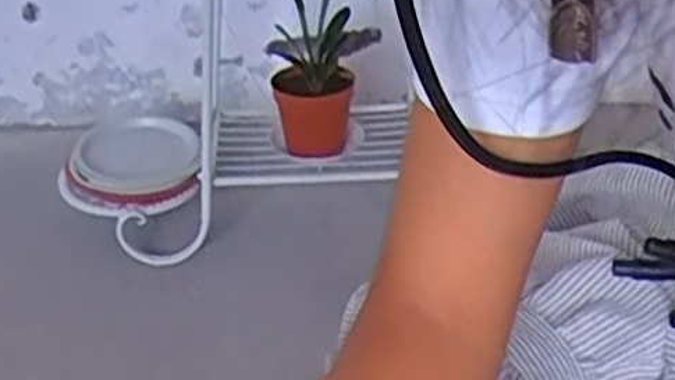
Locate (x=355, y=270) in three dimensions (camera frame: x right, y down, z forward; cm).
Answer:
(2.3, 10.5, 116.8)

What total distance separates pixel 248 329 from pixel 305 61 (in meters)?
0.380

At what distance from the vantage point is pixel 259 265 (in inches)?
45.00

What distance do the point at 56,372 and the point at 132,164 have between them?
1.075 ft

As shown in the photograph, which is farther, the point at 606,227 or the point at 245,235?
the point at 245,235

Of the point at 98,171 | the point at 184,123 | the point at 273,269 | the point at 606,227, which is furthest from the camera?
the point at 184,123

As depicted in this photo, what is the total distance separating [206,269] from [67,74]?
0.503 meters

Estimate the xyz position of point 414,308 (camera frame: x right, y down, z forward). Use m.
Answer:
(0.030, 0.046, 0.347)

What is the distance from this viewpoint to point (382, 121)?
4.198 ft

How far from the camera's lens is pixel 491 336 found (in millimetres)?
357

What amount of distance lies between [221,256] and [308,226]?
0.389 ft

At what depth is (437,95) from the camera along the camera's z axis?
28.6 cm

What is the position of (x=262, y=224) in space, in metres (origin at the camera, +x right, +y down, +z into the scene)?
(-0.098, 0.045, 1.175)

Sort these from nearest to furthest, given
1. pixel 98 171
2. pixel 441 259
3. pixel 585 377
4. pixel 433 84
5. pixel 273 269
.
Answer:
pixel 433 84
pixel 441 259
pixel 585 377
pixel 273 269
pixel 98 171

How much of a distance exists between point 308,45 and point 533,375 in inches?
34.49

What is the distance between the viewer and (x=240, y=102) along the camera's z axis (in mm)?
1473

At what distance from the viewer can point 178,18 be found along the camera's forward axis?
4.763 feet

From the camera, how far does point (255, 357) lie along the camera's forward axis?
3.544 ft

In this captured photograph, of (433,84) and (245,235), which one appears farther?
(245,235)

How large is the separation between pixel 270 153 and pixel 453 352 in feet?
3.322

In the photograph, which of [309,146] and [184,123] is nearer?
[309,146]

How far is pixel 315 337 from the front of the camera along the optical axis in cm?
111.9

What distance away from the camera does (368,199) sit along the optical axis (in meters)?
1.207
